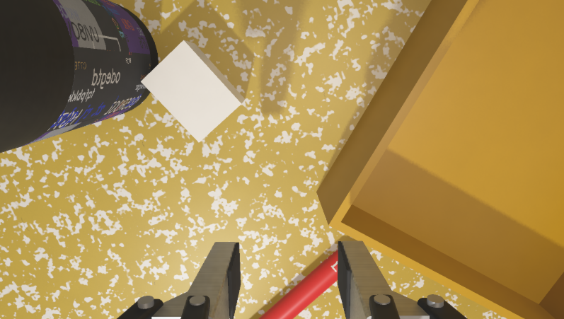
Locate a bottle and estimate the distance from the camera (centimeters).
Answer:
[54,64], 11.7 centimeters

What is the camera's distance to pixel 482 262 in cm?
25.7

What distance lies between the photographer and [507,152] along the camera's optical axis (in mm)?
241

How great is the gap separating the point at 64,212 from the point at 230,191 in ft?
0.337

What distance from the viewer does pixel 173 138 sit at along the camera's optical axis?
236 mm

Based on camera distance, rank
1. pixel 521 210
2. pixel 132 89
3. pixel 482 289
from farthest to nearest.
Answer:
pixel 521 210 > pixel 482 289 > pixel 132 89

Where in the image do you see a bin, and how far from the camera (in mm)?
(475,154), 241 mm

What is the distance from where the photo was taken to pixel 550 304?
0.257m

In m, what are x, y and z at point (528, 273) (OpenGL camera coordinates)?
(0.157, -0.073, -0.259)

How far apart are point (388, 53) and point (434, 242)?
0.392 ft

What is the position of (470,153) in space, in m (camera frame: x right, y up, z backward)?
(0.111, 0.004, -0.240)

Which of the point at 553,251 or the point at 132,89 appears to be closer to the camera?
the point at 132,89

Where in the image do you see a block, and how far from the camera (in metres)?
[193, 90], 0.201 metres

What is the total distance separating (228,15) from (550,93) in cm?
18.9

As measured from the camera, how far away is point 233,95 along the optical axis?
0.666ft

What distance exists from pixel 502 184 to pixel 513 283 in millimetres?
68

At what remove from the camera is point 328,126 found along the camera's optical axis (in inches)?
9.35

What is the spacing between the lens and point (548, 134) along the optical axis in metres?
0.239

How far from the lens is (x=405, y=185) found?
9.59 inches

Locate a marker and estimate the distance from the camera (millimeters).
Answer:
(300, 296), 247 millimeters
